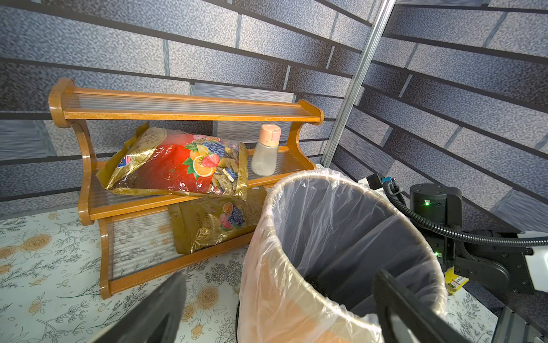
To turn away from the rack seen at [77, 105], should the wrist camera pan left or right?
right
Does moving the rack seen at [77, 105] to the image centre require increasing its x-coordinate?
yes
